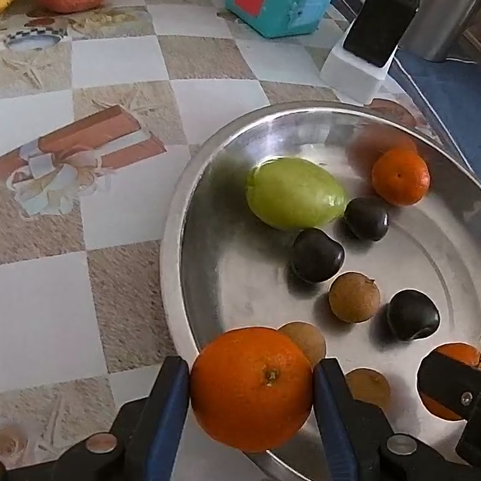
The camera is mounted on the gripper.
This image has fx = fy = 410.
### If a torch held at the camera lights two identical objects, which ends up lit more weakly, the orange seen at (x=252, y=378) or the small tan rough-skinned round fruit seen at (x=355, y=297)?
the small tan rough-skinned round fruit

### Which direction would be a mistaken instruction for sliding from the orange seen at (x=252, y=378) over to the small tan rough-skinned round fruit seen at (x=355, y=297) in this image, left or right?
left

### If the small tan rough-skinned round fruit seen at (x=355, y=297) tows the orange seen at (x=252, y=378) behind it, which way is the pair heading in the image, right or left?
right

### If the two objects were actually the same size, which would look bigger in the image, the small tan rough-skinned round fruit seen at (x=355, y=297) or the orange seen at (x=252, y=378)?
the orange

